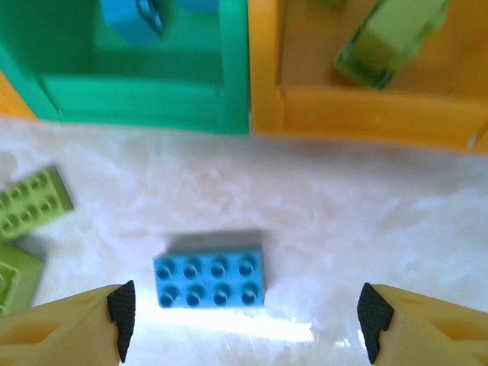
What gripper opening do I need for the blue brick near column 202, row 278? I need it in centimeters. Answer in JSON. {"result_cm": 3.3}
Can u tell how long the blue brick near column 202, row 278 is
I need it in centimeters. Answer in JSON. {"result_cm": 6.3}
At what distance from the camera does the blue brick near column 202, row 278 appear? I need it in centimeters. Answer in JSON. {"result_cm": 17.5}
